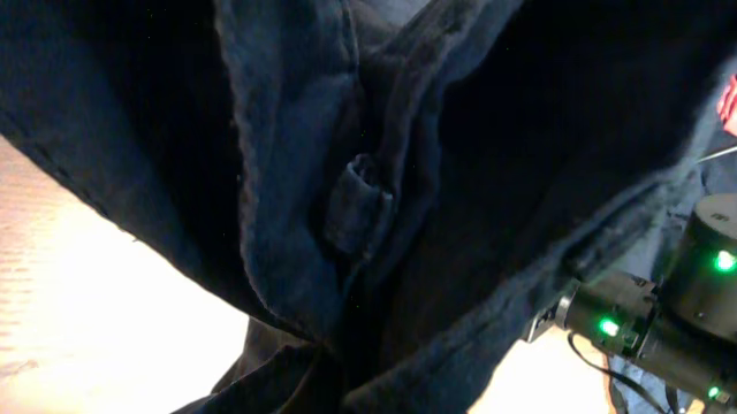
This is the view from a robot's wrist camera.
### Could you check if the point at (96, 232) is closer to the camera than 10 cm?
No.

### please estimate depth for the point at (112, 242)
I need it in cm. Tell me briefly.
Its depth is about 25 cm.

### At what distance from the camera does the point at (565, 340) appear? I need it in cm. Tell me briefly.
I'd estimate 49 cm.

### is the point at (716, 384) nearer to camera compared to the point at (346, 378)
No.

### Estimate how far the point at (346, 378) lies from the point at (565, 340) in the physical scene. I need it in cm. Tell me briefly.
Best guess: 52 cm.

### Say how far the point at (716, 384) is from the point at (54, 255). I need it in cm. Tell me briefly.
approx 40 cm

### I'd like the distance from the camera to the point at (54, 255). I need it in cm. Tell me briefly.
It's roughly 23 cm from the lens.

